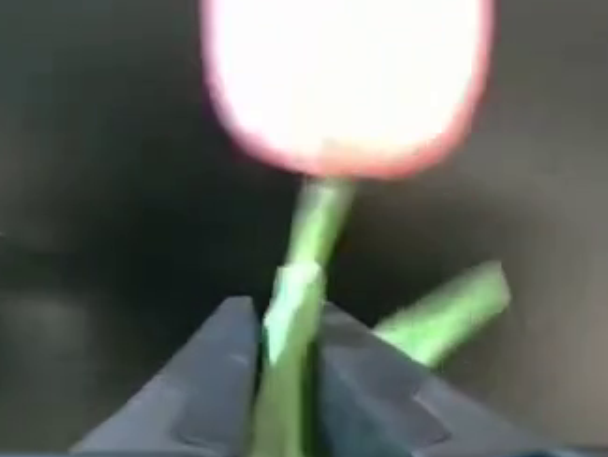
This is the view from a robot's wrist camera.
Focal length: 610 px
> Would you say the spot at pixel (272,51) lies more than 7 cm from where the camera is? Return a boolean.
True
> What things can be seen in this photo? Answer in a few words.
A pale pink-edged tulip with a green stem and leaf, and grey gripper fingers
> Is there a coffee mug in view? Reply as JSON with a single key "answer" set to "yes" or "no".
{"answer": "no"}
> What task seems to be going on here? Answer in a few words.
Handling a flower by its stem
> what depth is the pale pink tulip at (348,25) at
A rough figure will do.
About 10 cm.
